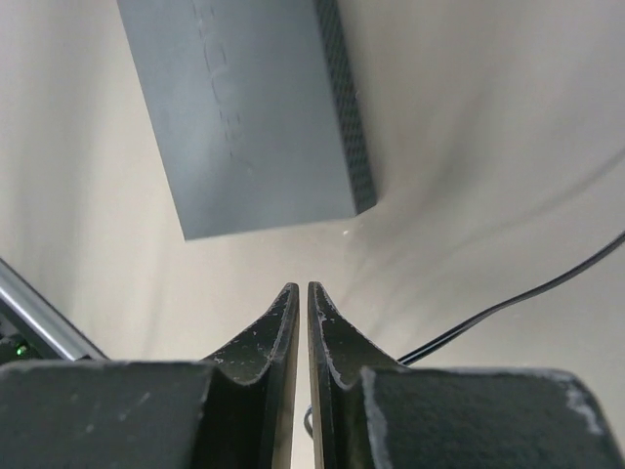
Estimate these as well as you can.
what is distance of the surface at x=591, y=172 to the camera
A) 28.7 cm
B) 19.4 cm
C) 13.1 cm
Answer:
C) 13.1 cm
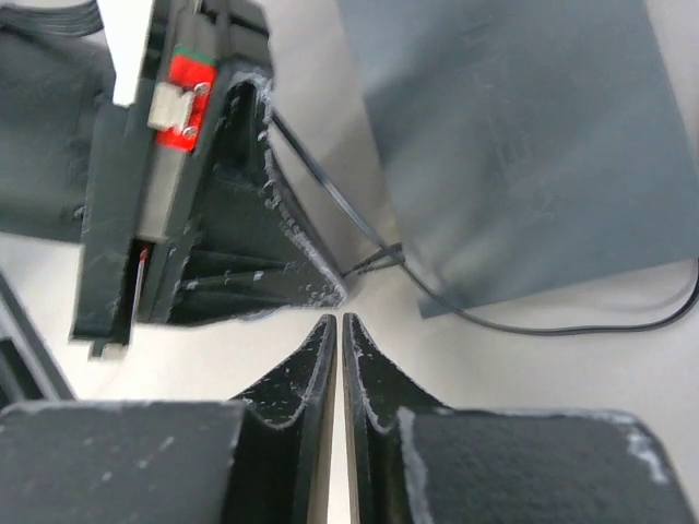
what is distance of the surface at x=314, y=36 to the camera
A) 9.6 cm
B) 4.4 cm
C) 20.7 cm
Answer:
C) 20.7 cm
